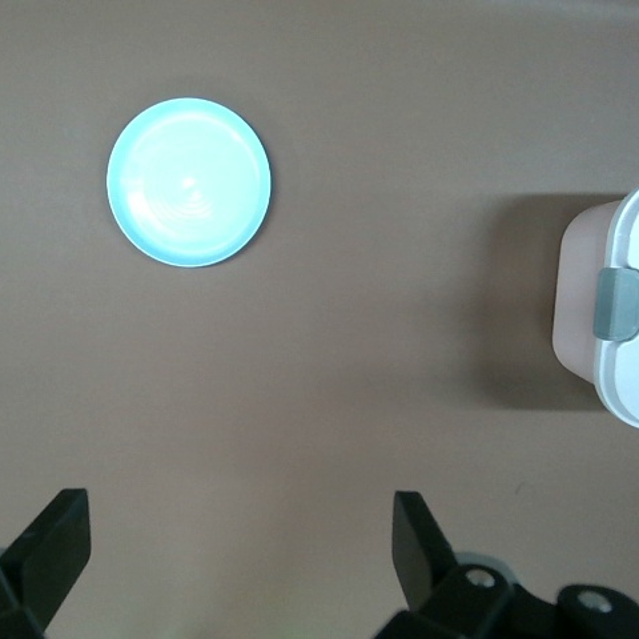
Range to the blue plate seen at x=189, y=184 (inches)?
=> 23.2
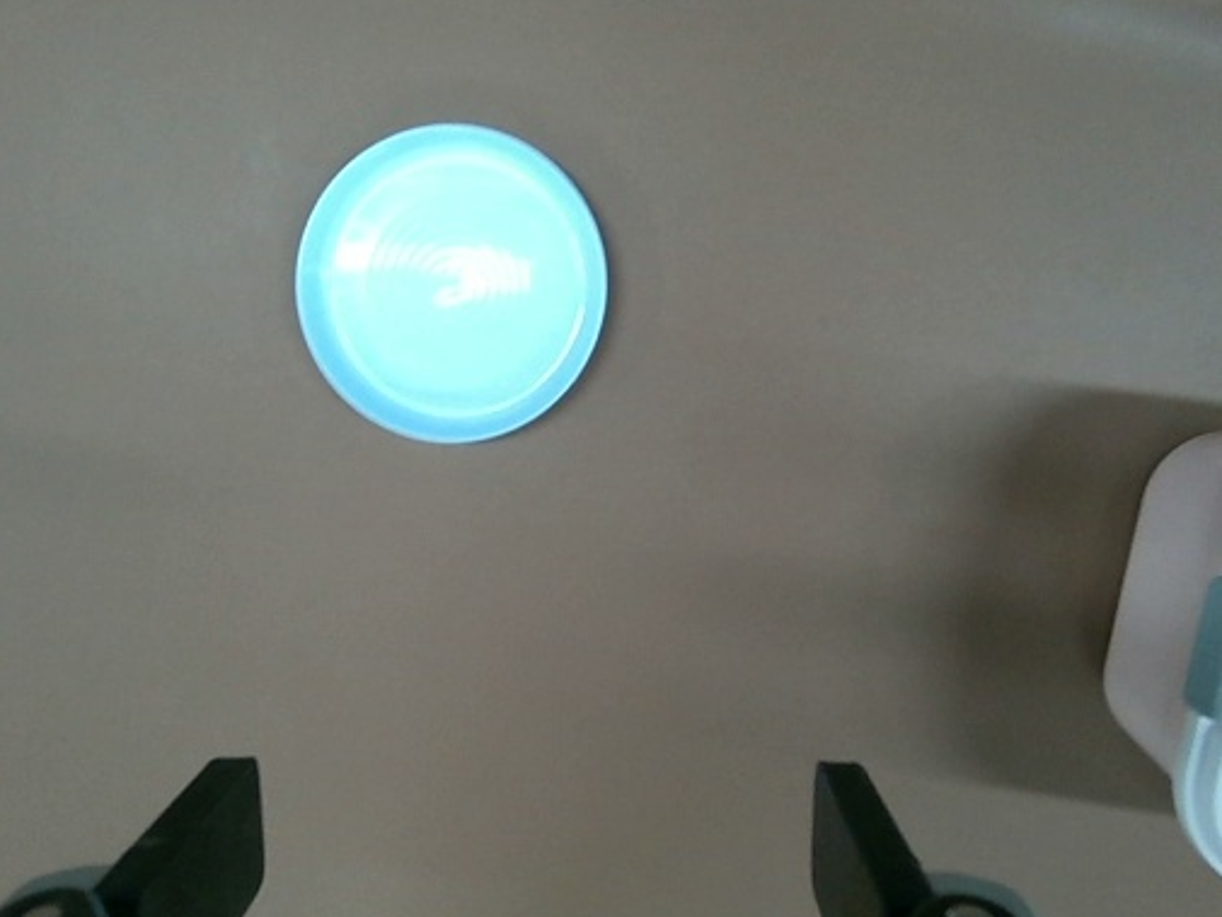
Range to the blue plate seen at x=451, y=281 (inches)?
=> 22.2
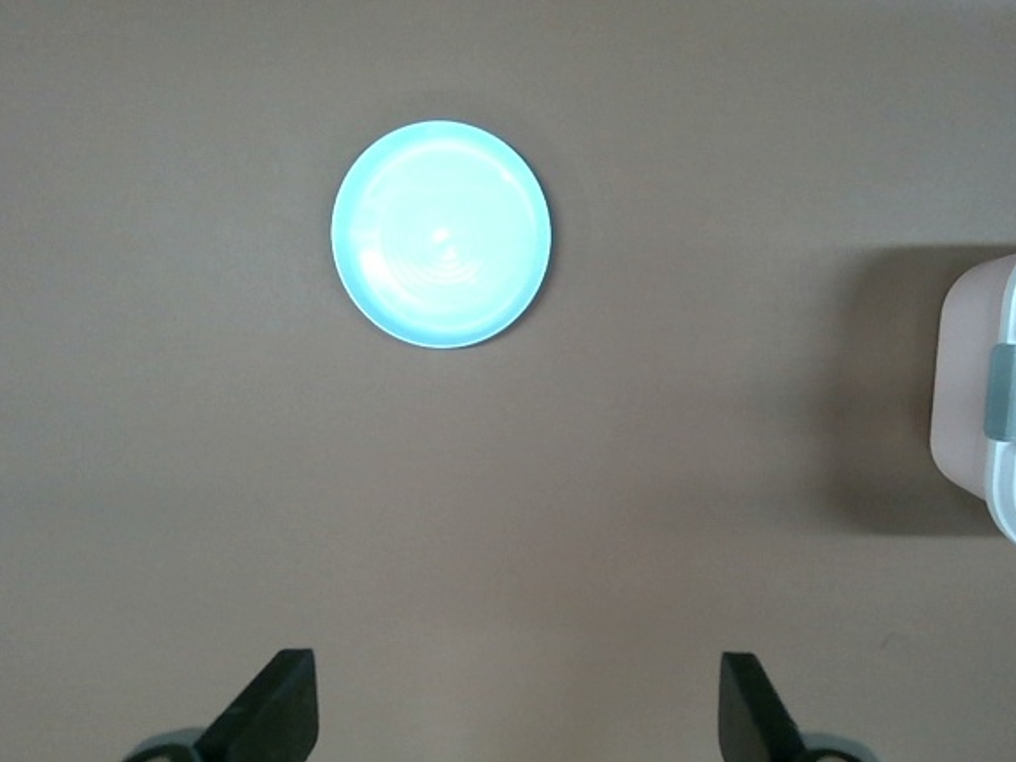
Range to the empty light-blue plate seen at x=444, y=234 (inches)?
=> 22.9
